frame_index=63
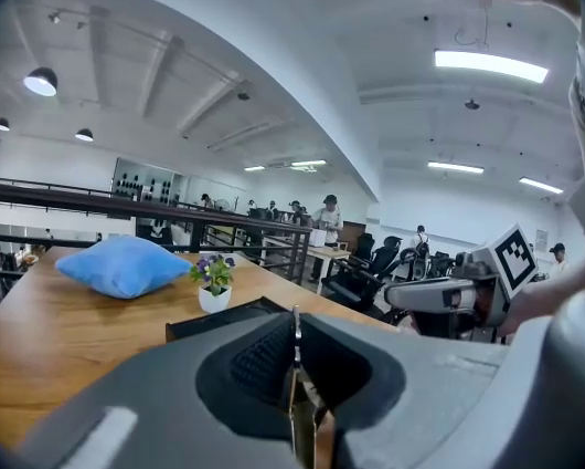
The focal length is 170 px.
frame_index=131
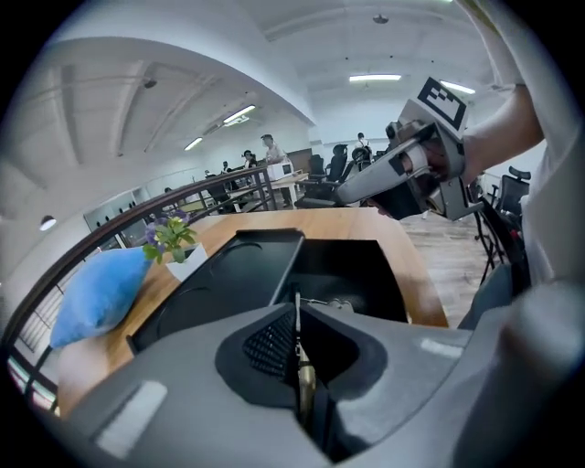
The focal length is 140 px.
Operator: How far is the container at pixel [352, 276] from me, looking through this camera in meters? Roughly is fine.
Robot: Approximately 0.2 m.
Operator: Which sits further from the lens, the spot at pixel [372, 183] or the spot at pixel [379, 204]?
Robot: The spot at pixel [379, 204] is the farther one.
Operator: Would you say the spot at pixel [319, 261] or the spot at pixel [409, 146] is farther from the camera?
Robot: The spot at pixel [319, 261] lies farther out.
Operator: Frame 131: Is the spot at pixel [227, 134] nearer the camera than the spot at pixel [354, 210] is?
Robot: No
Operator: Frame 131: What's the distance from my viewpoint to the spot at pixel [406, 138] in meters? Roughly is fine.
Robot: 0.1 m.
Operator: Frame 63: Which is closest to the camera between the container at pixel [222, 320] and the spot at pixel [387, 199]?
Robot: The container at pixel [222, 320] is closer.
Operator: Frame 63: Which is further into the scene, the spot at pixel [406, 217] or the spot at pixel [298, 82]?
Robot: I'd go with the spot at pixel [406, 217].
